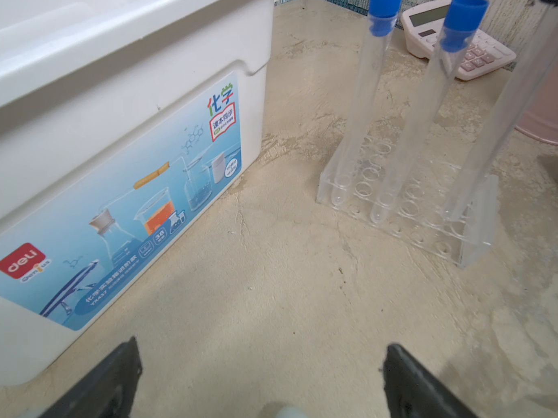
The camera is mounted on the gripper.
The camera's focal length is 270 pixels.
- Is rightward gripper motion going to take it away from the white plastic bin seen at (53, 73)?
[A] No
[B] Yes
- [B]
- Does 3cm of forward motion overshoot the white plastic bin seen at (53, 73), in terms of where the gripper's fingertips end up?
[A] No
[B] Yes
- [A]
- Which vertical direction in image space increases the gripper's clearance from the white plastic bin seen at (53, 73)?
[A] down
[B] up
- [A]
